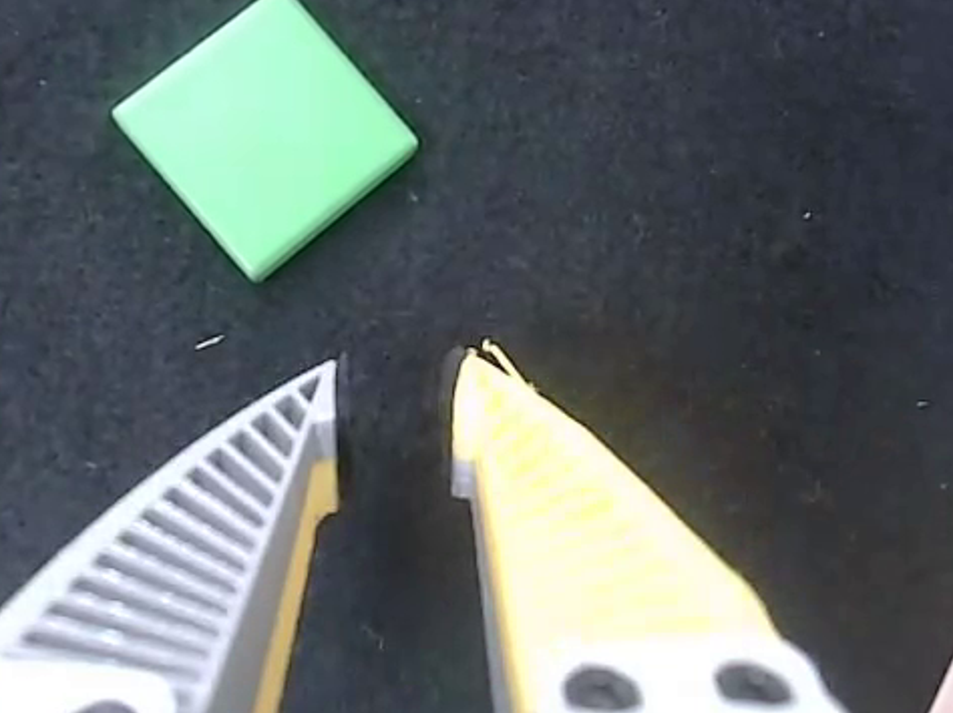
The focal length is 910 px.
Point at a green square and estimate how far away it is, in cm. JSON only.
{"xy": [266, 129], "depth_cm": 14.0}
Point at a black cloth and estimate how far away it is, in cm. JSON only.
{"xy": [783, 21], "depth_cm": 15.9}
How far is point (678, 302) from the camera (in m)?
0.151
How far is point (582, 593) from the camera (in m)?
0.087
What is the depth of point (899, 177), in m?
0.157
